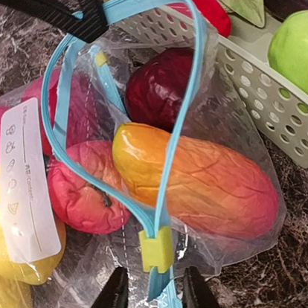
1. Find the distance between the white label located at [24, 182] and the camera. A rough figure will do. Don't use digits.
One hundred forty-one millimetres
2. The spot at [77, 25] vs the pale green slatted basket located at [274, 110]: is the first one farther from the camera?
No
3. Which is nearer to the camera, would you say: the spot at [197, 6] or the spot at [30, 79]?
The spot at [197, 6]
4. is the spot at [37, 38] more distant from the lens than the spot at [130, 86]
Yes
